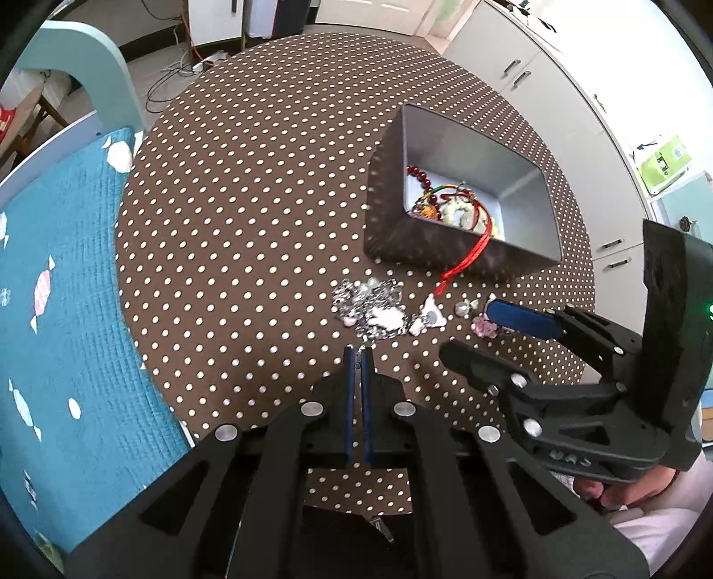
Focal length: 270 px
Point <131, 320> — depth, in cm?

Approximately 14.0 centimetres.

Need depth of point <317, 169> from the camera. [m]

Point <317, 169> sits about 0.201 metres away.

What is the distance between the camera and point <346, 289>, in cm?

About 18.9 centimetres.

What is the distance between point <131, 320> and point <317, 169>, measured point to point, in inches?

My estimate is 7.1 inches.

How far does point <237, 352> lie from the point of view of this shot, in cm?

Roughly 16.0 centimetres.

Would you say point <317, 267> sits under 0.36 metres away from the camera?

Yes.

